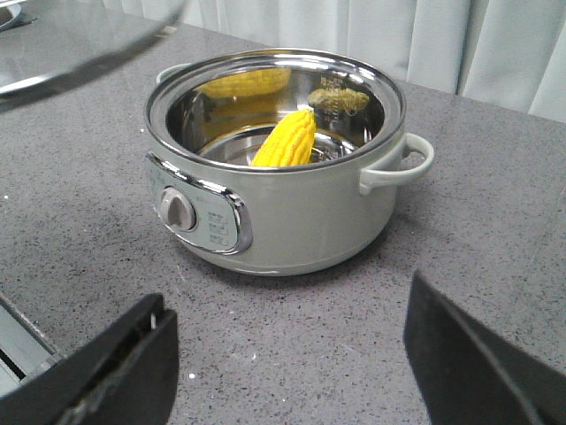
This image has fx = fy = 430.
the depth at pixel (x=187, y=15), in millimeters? 985 mm
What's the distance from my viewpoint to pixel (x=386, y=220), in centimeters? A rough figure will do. 41 cm
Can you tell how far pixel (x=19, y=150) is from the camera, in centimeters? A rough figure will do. 60 cm
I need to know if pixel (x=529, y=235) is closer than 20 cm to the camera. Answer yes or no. No
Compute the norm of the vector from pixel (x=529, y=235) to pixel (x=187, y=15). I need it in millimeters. 839 mm
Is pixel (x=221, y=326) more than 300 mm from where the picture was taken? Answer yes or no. Yes
